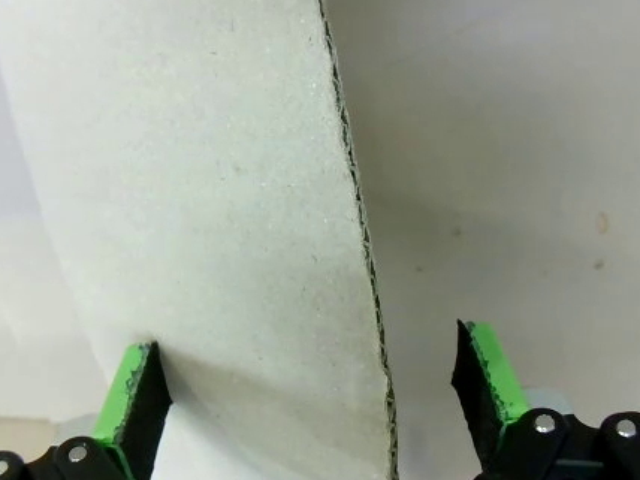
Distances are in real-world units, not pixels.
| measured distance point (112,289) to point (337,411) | 6.7 centimeters |
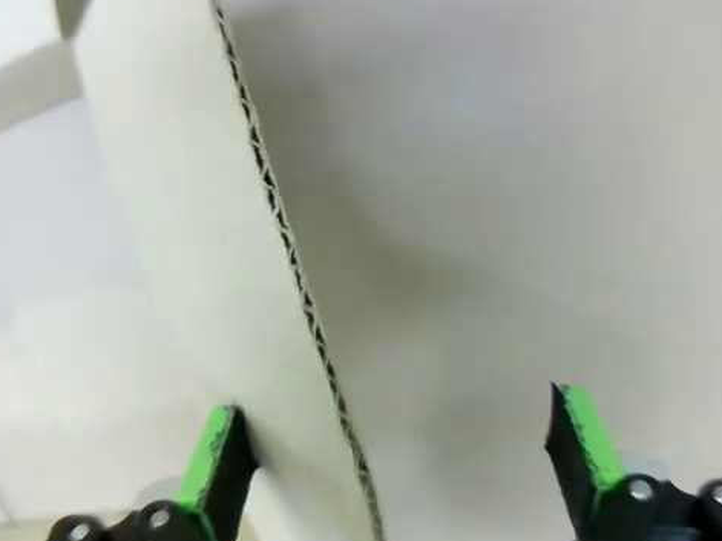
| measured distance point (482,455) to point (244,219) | 26.6 centimeters |
